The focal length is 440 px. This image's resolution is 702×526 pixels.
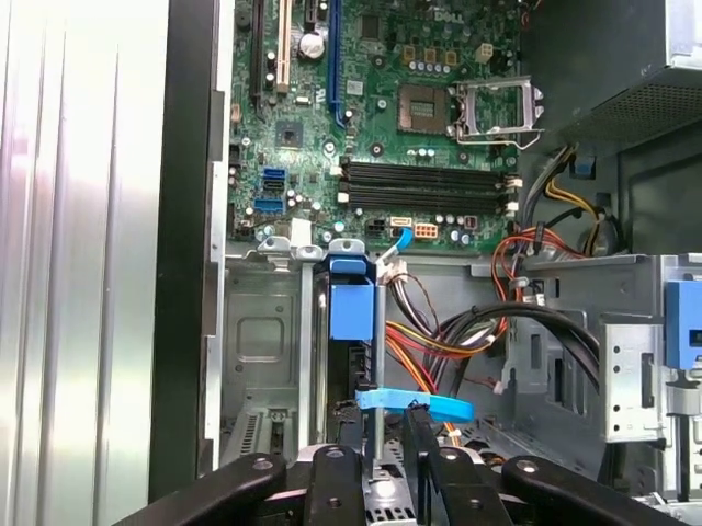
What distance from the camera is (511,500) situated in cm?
10.6

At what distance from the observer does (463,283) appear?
0.380m

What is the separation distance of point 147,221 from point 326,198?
14.6cm

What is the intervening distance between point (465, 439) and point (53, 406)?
0.325 metres

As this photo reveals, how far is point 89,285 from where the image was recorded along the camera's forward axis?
0.342 m

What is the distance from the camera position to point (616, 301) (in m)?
0.262

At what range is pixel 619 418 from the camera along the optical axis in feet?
0.734

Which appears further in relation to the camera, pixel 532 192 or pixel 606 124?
pixel 532 192

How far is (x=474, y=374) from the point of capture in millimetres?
383

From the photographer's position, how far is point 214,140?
0.631ft

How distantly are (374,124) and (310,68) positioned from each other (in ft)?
0.228

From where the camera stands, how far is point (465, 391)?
1.248 feet

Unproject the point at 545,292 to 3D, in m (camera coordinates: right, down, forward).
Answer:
(0.152, 0.018, 0.336)

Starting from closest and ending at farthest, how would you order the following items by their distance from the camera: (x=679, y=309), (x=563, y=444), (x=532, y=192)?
(x=679, y=309), (x=563, y=444), (x=532, y=192)

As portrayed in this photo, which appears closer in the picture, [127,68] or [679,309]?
[679,309]

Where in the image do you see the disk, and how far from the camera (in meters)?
[353, 312], 0.210 meters

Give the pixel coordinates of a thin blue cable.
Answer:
(450, 409)

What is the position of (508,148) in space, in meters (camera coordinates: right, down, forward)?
(0.138, -0.105, 0.378)

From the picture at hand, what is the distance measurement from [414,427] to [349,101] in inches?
11.61
